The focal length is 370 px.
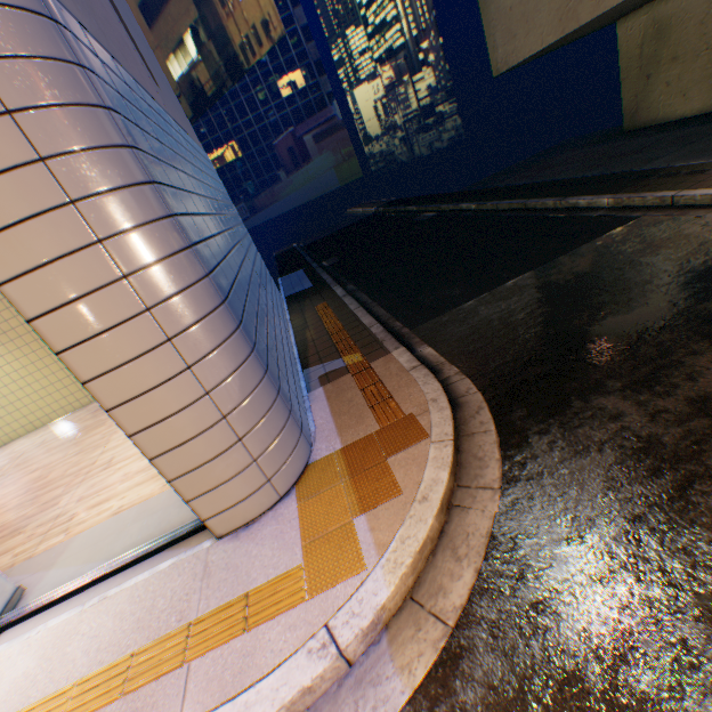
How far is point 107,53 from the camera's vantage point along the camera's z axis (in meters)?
3.69

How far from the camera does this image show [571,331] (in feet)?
15.3

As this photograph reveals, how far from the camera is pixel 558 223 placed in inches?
328

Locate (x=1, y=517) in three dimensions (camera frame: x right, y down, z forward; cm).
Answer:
(-602, 274, 619)

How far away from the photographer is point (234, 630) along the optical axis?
9.06ft

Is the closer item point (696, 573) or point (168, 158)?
point (696, 573)

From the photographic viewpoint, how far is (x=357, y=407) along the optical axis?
185 inches

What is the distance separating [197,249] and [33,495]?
6.24 metres

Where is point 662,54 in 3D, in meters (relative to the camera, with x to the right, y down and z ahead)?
(9.20, -9.05, 11.00)

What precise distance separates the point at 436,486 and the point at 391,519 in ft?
1.56

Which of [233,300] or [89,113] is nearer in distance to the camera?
[89,113]

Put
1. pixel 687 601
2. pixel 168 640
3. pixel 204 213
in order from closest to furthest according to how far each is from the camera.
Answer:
pixel 687 601 < pixel 168 640 < pixel 204 213

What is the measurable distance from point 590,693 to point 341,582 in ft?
5.19

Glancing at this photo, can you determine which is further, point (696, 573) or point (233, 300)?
point (233, 300)

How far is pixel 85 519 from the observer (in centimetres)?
505

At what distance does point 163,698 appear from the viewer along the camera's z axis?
253 cm

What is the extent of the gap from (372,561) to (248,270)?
201 inches

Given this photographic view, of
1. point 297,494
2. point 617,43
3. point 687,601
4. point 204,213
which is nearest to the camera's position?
point 687,601

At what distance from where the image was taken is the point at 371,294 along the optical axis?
9.30 metres

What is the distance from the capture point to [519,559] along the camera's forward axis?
102 inches

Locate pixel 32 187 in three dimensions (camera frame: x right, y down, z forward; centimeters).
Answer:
(-210, -109, 238)

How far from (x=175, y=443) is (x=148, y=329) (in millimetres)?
1015

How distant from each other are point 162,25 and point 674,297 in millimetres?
34866
